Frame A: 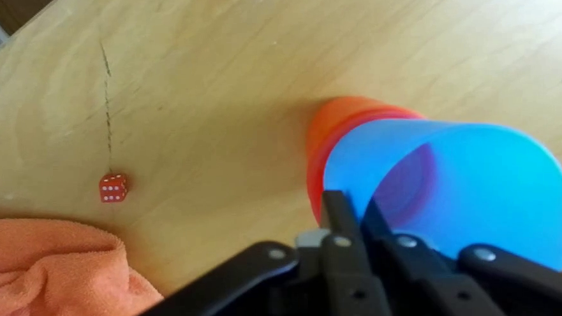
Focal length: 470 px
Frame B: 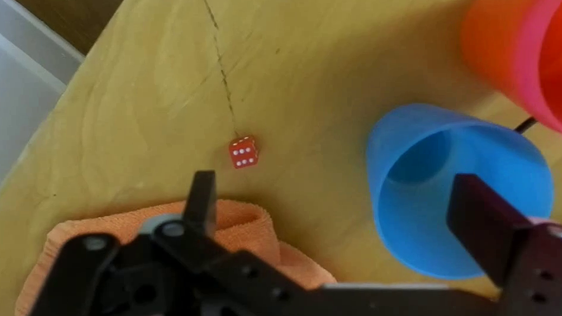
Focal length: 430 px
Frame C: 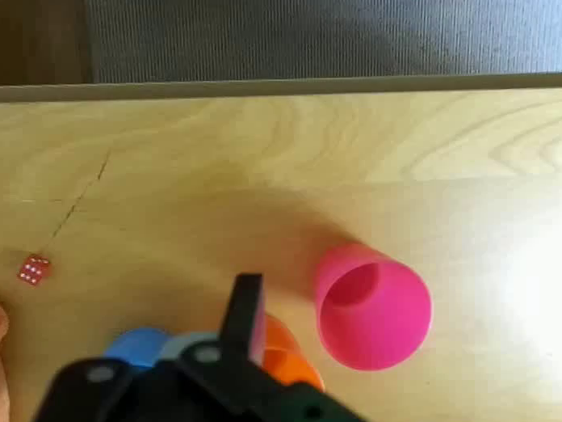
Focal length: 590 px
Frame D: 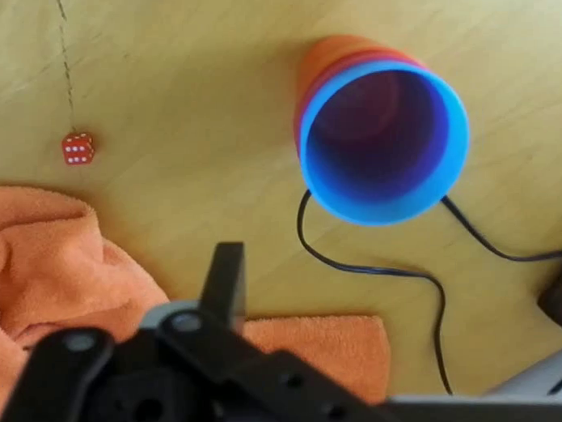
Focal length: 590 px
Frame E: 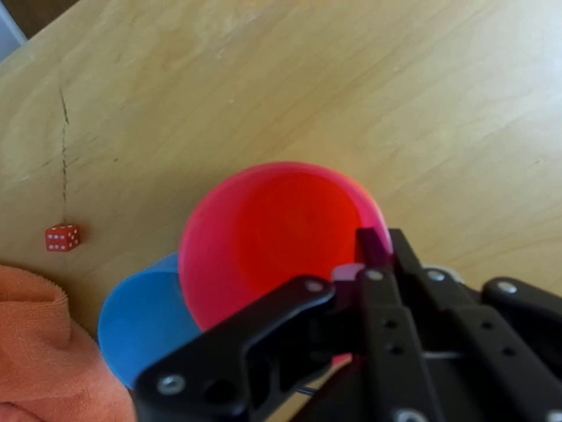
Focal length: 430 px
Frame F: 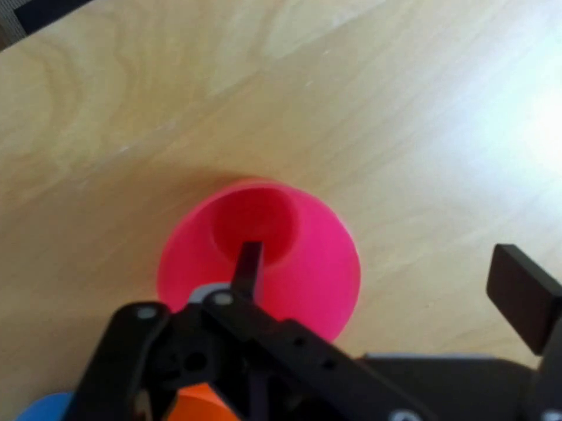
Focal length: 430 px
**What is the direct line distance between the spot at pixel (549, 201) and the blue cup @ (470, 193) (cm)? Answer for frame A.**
3.7 cm

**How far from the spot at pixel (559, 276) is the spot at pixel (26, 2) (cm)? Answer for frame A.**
117.2 cm

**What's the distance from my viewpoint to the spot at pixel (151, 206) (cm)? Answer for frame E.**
29.8 cm

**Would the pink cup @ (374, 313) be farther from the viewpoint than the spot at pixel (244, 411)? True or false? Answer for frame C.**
True

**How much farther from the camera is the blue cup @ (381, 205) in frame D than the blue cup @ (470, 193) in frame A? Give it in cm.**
8.4 cm

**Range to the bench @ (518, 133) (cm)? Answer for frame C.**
44.5 cm

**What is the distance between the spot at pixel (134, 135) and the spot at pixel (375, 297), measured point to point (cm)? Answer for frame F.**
16.7 cm

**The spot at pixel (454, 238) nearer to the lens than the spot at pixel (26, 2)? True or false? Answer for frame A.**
True

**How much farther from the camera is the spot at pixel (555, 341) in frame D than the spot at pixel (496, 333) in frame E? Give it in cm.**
39.6 cm

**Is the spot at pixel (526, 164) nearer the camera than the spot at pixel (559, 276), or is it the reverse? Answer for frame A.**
The spot at pixel (559, 276)

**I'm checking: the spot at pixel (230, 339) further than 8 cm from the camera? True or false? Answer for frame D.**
True

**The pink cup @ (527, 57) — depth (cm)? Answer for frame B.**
16.8 cm

